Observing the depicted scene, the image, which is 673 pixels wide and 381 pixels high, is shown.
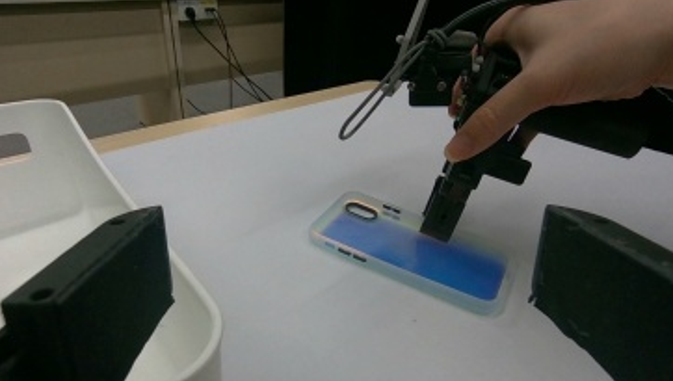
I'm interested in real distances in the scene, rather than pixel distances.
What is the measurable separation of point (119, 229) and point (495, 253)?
302mm

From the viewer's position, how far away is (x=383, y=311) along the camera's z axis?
0.262 metres

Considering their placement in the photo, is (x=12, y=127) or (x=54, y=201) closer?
(x=12, y=127)

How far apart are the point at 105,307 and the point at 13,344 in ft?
0.043

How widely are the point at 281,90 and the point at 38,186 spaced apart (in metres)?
1.890

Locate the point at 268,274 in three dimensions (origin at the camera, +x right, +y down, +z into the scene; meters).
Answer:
(-0.048, 0.059, 0.282)

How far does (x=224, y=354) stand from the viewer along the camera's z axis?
22.2 cm

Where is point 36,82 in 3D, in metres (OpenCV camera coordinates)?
(-1.114, -0.401, 1.437)

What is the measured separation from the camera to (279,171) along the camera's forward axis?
418 mm

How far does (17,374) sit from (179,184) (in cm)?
34.2

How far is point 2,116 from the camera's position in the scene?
10.69 inches

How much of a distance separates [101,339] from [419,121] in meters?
0.546

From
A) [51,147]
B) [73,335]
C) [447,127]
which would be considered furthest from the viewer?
[447,127]

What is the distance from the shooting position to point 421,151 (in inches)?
19.24

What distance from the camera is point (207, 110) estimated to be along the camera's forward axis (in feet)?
6.279

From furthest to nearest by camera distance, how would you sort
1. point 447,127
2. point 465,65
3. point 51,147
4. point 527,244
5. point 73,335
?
1. point 447,127
2. point 527,244
3. point 51,147
4. point 465,65
5. point 73,335

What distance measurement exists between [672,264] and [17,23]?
180.0 centimetres

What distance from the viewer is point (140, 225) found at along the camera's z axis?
79mm

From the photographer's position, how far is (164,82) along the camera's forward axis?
1.724 m

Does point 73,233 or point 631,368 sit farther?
point 73,233

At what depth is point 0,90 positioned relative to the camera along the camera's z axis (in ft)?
4.532

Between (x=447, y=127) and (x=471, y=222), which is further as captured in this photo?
(x=447, y=127)

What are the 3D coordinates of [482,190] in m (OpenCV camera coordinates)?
(0.147, 0.000, 0.415)
